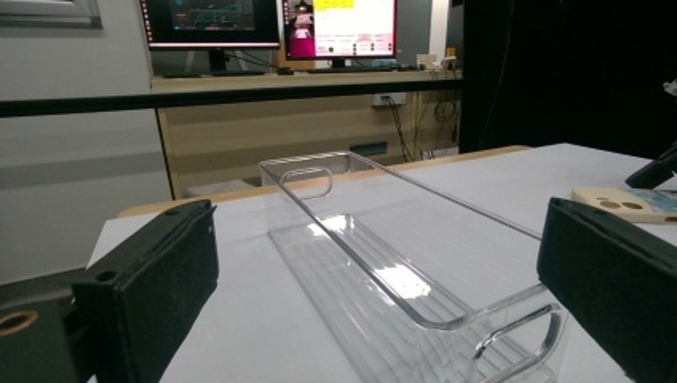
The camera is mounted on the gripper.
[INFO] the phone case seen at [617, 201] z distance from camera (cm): 38
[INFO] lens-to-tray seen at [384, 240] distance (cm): 32
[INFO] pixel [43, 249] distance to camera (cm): 126
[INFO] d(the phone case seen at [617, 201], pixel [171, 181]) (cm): 140
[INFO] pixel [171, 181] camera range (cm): 138
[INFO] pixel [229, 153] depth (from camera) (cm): 146
